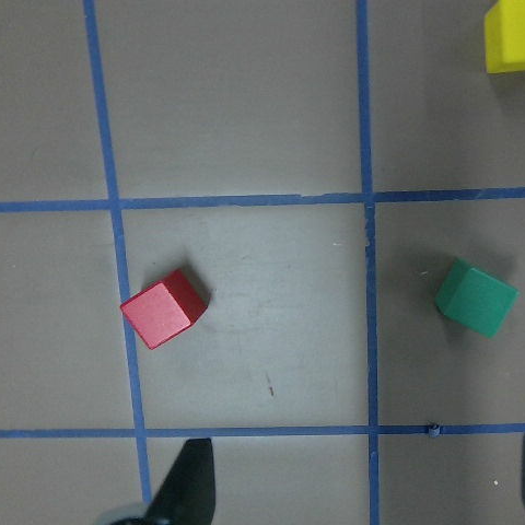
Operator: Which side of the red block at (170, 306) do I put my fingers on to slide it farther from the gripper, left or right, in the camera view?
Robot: right
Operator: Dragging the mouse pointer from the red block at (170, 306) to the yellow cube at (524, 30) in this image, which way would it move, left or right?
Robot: right
